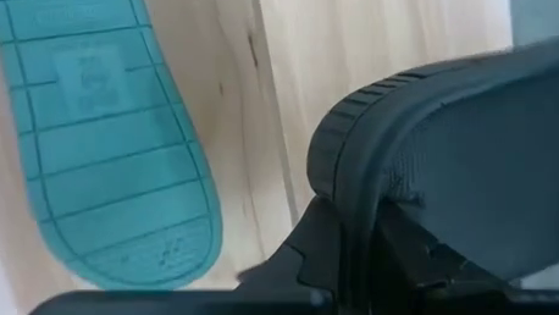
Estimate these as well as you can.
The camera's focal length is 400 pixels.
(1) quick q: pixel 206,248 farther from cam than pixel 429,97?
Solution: Yes
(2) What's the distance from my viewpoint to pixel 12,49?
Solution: 9.1 inches
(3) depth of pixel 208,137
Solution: 13.4 inches
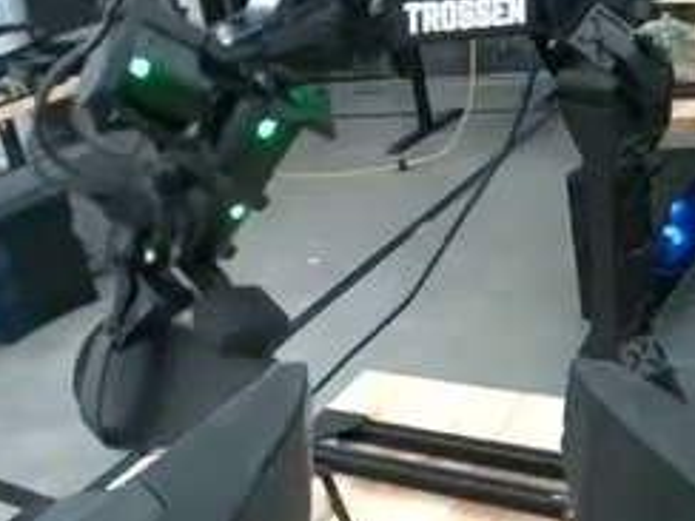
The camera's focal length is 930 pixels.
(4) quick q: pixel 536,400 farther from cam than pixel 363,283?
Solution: No
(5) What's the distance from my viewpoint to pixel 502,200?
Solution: 157.7 inches
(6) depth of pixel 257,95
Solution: 22.1 inches
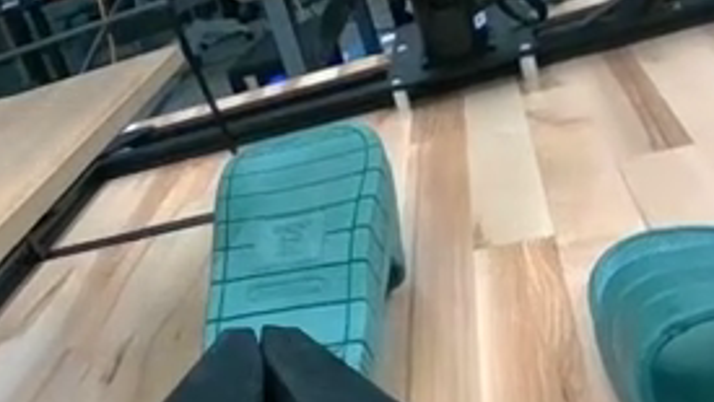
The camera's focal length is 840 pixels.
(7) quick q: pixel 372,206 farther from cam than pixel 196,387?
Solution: Yes
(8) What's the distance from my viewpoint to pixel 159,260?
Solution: 24.3 inches
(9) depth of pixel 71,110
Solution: 18.9 inches
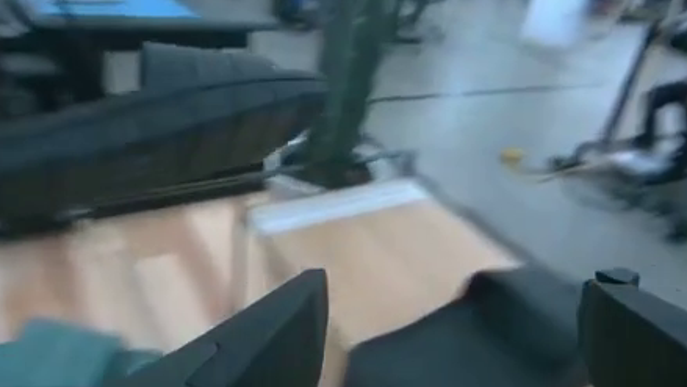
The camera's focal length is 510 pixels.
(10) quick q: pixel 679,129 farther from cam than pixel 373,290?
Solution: Yes
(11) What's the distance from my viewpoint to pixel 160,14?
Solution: 42.8 inches
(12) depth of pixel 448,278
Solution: 17.1 inches
